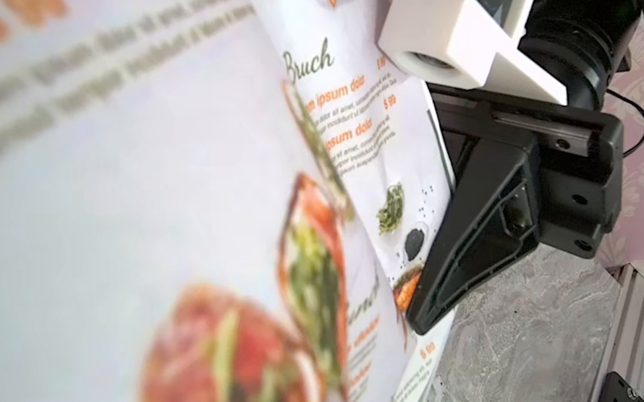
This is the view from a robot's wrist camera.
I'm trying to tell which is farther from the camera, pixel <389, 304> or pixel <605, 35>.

Of the two, pixel <389, 304> and pixel <605, 35>, the farther is pixel <605, 35>.

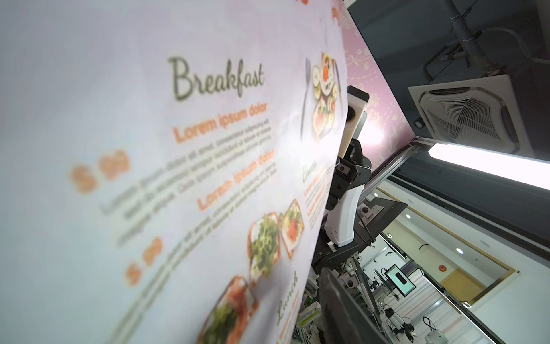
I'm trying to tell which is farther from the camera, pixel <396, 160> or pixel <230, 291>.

Of the two, pixel <396, 160> and pixel <230, 291>, the farther is pixel <396, 160>.

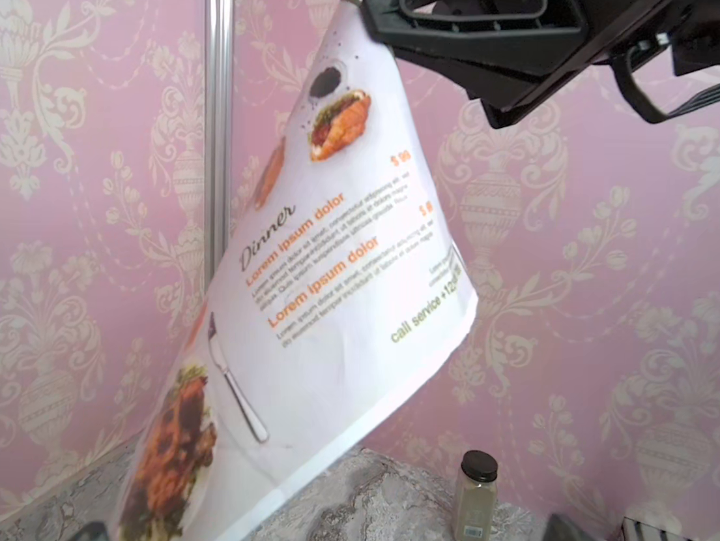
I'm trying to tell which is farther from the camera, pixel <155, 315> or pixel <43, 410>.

Of the two, pixel <155, 315> and pixel <43, 410>, the farther is pixel <155, 315>.

